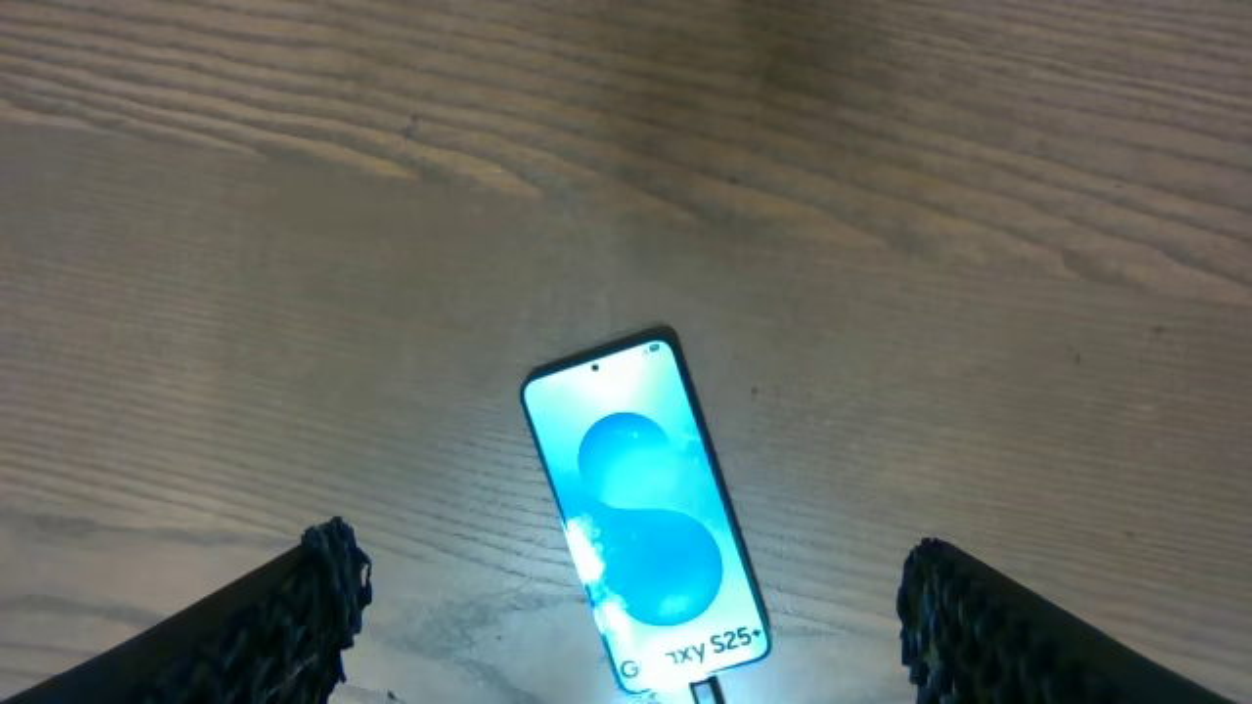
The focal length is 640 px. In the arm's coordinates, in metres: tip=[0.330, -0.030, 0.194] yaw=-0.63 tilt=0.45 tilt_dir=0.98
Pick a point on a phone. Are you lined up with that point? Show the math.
Phone: at (619, 431)
Going straight down, the gripper lands at: (637, 422)
Gap right in the picture: about -0.008 m
Gap up in the picture: about -0.004 m
Picture right, in the arm's axes = (cos(yaw), sin(yaw)) = (cos(-0.63), sin(-0.63)) = (0.808, -0.589)
Picture up, in the arm's axes = (-sin(yaw), cos(yaw)) = (0.589, 0.808)
Move = gap right * picture right + gap up * picture up = -0.008 * (0.808, -0.589) + (-0.004) * (0.589, 0.808) = (-0.009, 0.001) m
Target = tip + move = (0.330, -0.030) + (-0.009, 0.001) = (0.321, -0.029) m
Distance to move = sqrt((-0.009)^2 + 0.001^2) = 0.009 m
Lined up (within 0.02 m)? 0.009 < 0.02, so yes
